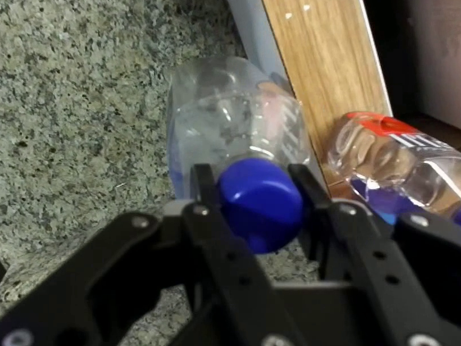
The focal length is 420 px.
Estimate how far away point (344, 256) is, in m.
0.105
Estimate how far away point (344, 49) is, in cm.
37.7
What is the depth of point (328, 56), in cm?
37.8
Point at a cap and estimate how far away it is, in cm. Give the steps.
Location: (262, 204)
Opposite edges: (234, 163), (286, 243)
Span in the image = √((286 - 234)² + (243 - 163)²) = 95 px
Real span ≈ 3.4 cm
Distance from the camera = focal length · real span / span in the image = 420 · 3.4 / 95 = 15.0 cm
